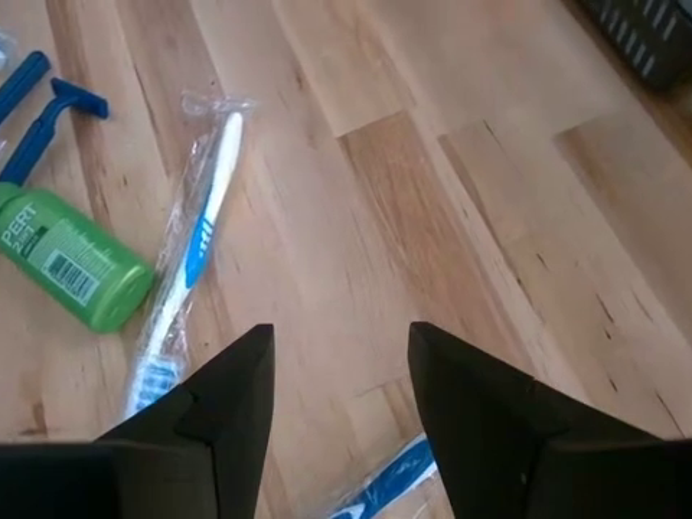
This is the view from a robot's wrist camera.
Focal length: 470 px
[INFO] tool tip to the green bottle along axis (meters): 0.101
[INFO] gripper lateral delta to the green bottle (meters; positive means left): 0.120
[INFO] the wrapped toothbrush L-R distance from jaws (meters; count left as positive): 0.065
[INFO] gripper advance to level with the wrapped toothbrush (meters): 0.106
